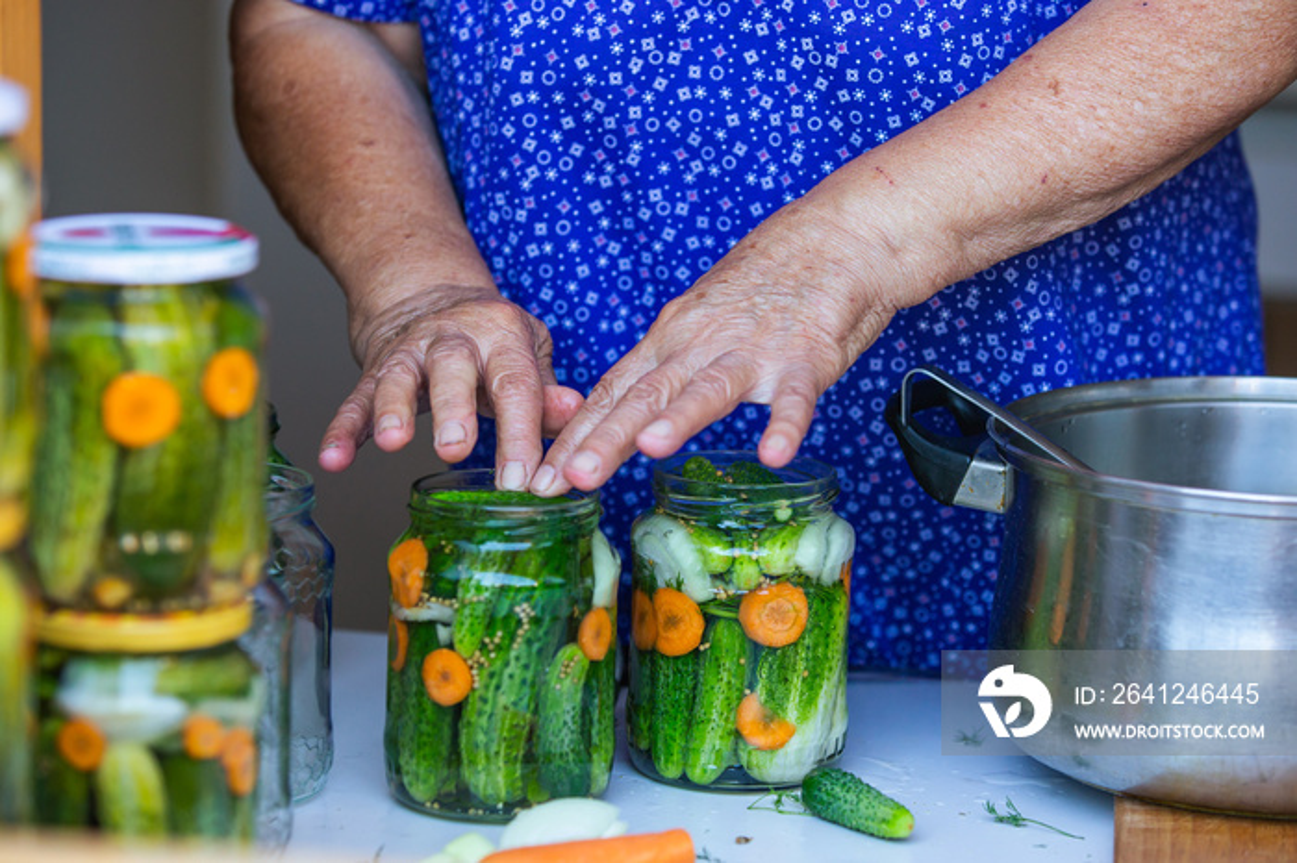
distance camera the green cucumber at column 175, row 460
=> 81.0 cm from the camera.
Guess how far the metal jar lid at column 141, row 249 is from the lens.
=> Around 79.2 cm.
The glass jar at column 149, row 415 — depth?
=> 80.3 cm, roughly.
